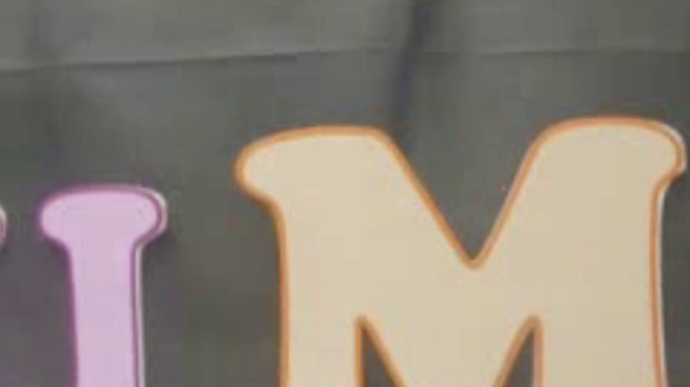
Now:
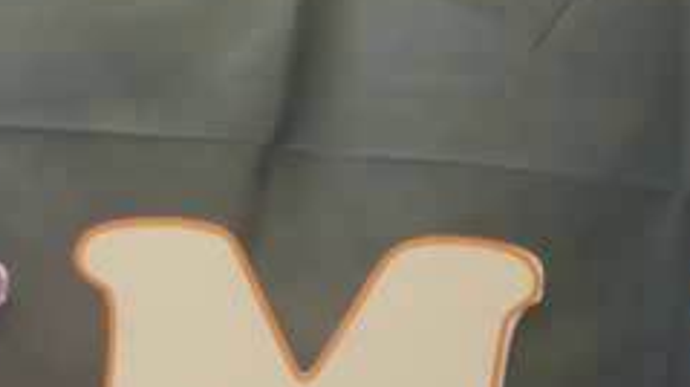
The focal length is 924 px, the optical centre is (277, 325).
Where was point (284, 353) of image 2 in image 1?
[451, 243]
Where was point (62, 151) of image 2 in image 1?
[201, 79]
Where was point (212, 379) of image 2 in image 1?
[384, 277]
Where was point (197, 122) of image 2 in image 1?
[332, 36]
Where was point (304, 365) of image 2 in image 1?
[472, 252]
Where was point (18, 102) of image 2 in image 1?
[149, 37]
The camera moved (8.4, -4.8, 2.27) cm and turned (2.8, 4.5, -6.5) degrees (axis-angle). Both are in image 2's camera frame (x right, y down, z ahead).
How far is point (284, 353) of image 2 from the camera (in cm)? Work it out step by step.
In image 1: (451, 243)
Lens distortion: too large to triangulate
Depth: about 74.2 cm
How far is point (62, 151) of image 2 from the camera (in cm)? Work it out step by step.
In image 1: (201, 79)
Lens distortion: too large to triangulate
Depth: about 77.7 cm
